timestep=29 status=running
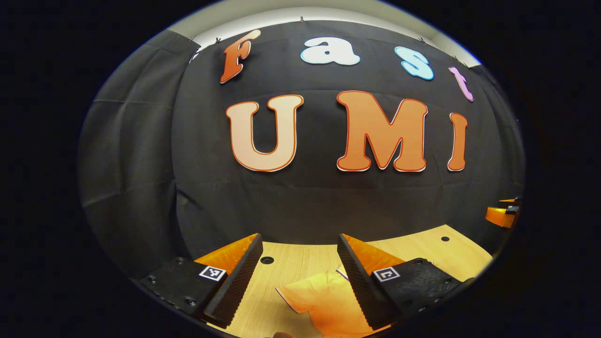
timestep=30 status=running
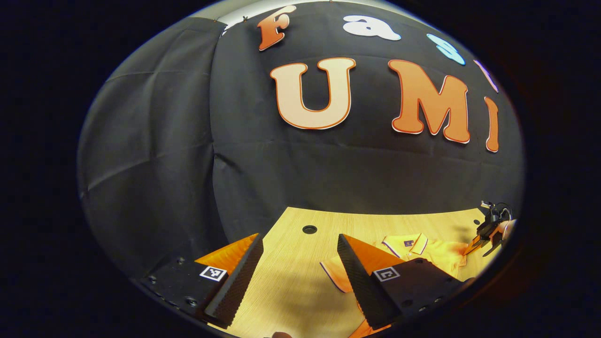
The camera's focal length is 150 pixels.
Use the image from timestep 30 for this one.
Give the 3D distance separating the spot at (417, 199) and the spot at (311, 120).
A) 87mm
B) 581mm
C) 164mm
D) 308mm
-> B)
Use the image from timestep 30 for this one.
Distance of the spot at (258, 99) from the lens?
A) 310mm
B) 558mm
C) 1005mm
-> B)
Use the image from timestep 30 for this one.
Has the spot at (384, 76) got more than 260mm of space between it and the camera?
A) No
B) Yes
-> B)
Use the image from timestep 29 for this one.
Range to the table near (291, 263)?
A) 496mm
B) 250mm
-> A)
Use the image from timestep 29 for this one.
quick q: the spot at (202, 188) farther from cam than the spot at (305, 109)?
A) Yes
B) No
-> A)
